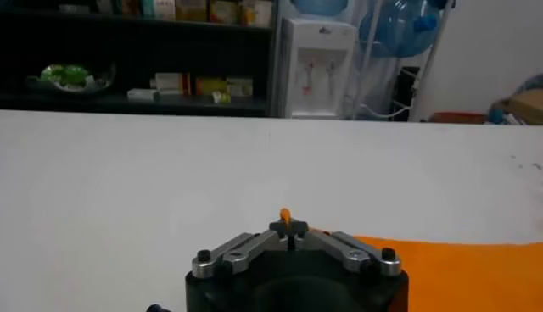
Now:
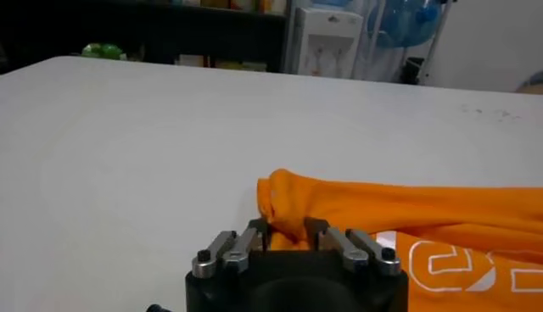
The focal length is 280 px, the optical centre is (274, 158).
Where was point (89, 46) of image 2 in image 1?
[49, 68]
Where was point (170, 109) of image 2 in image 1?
[114, 216]
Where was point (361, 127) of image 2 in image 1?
[405, 223]
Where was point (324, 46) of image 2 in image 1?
[315, 60]
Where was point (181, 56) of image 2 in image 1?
[157, 75]
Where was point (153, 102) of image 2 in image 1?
[91, 199]
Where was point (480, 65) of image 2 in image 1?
[475, 71]
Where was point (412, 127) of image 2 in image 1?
[472, 213]
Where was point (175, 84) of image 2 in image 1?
[130, 153]
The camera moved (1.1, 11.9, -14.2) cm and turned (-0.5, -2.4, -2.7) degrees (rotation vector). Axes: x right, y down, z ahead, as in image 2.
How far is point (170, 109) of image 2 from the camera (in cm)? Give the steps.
Match in image 1: (114, 216)
Lens distortion: small
With the camera's turn undone = (114, 216) rotated by (0.5, 2.4, 2.7) degrees = (127, 205)
Shift in y = 205 - 109 = 96 px
Pixels from centre = 205 - 158 = 47 px
Depth = (focal length * move down - pixels from centre * move ahead) / shift = (280 * 11.9 - 47 * (-14.2)) / 96 = (3332 - (-667.4)) / 96 = 3999.4 / 96 = 41.7 cm
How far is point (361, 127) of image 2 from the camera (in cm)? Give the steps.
Match in image 1: (405, 223)
Lens distortion: small
With the camera's turn undone = (405, 223) rotated by (0.5, 2.4, 2.7) degrees = (416, 228)
Shift in y = 228 - 127 = 101 px
Pixels from centre = 228 - 158 = 70 px
Depth = (focal length * move down - pixels from centre * move ahead) / shift = (280 * 11.9 - 70 * (-14.2)) / 101 = (3332 - (-994)) / 101 = 4326 / 101 = 42.8 cm
